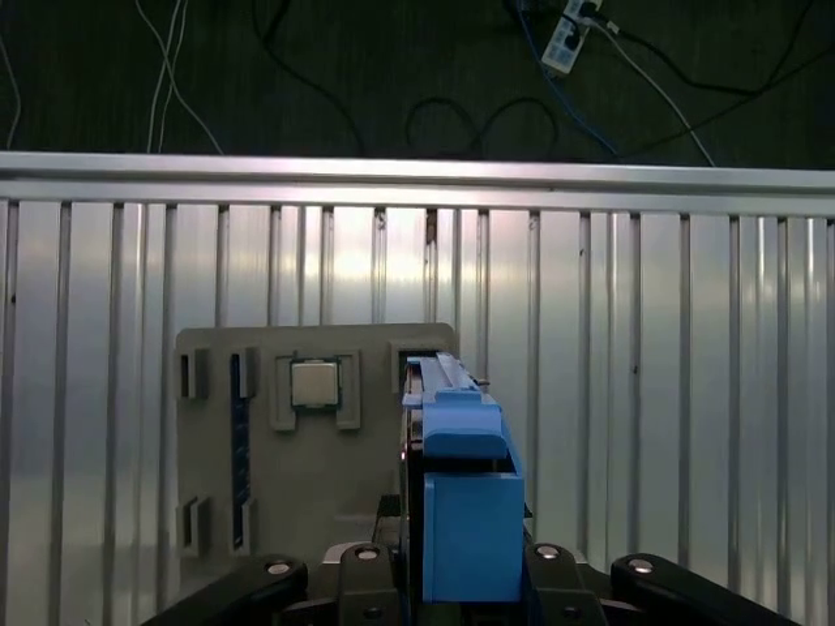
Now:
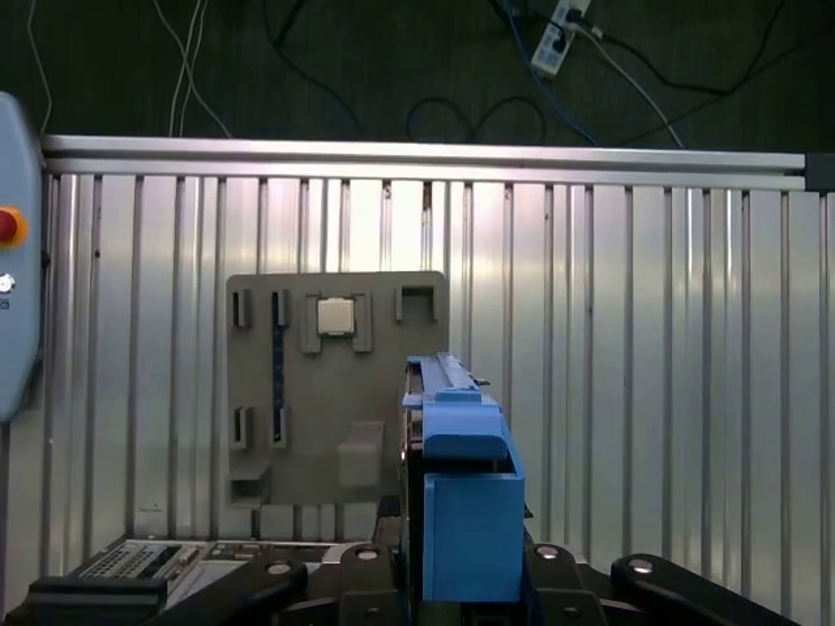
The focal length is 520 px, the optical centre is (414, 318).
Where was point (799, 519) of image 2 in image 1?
out of view
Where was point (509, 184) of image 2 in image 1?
[534, 211]
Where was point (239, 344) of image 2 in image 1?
[191, 420]
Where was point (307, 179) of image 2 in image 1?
[279, 205]
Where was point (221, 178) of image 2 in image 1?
[170, 204]
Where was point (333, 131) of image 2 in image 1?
[326, 134]
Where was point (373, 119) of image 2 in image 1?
[370, 122]
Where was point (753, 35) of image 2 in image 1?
[782, 30]
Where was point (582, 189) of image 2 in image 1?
[627, 218]
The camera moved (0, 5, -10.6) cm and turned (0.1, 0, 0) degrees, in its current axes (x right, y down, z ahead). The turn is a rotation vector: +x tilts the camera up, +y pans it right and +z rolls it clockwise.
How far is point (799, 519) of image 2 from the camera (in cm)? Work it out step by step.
Same point in image 1: out of view, so can't triangulate
Estimated depth ≈ 50.8 cm
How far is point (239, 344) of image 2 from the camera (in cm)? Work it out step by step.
Same point in image 1: (191, 420)
Lens distortion: small
Corrected for the turn = (191, 420) rotated by (-0.1, 0, 0) degrees = (191, 421)
Parallax in y = 421 − 344 = 77 px
Pixels from centre = 421 − 318 = 103 px
Depth = (focal length × move down − pixels from centre × move ahead) ÷ parallax = (520 × 5 − 103 × (-10.6)) ÷ 77 = (2600 − (-1091.8)) ÷ 77 = 3691.8 ÷ 77 = 47.9 cm
